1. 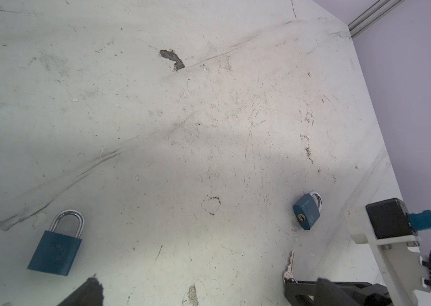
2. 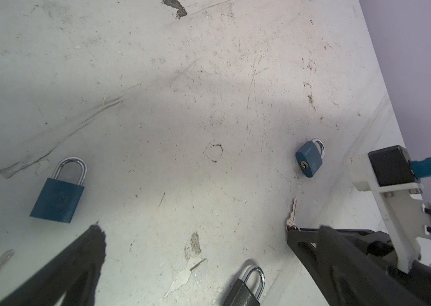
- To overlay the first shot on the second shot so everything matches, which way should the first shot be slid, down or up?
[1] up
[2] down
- 1
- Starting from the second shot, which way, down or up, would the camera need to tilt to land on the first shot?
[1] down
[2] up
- 2
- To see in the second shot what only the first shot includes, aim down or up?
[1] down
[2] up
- 2
